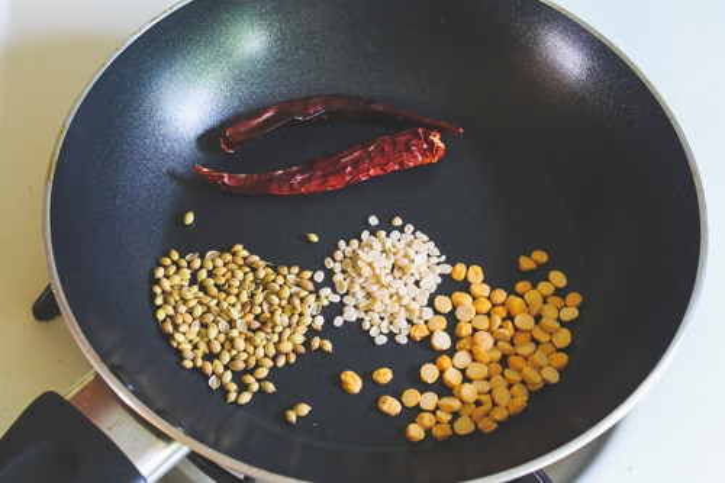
Q1. What's the camera's distance to the pile of yellow lentils seen at (486, 351)?
A. 40.1 cm B. 62.7 cm C. 97.9 cm D. 25.7 cm
A1. A. 40.1 cm

Q2. The long red chili pepper seen at (340, 166) — depth?
A. 70.3 cm B. 43.3 cm
A2. B. 43.3 cm

Q3. Estimate how far from the lens the pile of coriander seeds seen at (237, 316) is.
A. 68.5 cm B. 116.8 cm C. 40.2 cm
A3. C. 40.2 cm

Q4. How much is the distance from the pile of yellow lentils seen at (486, 351) to the pile of coriander seeds seen at (237, 316)?
A. 8.2 cm B. 3.9 cm C. 1.8 cm
A4. A. 8.2 cm

Q5. What's the distance to the surface at (709, 141) from the camera position?
A. 9.7 cm B. 44.5 cm C. 20.8 cm D. 95.1 cm
A5. B. 44.5 cm

Q6. the camera and the surface at (447, 13) more than 25 cm apart?
A. Yes B. No
A6. A. Yes

Q7. Need depth of the surface at (686, 2) from the camera.
A. 22.3 cm B. 48.2 cm
A7. B. 48.2 cm

Q8. How far does the surface at (3, 84) lie from the point of view of this shot?
A. 44.3 cm B. 76.4 cm C. 25.7 cm
A8. A. 44.3 cm

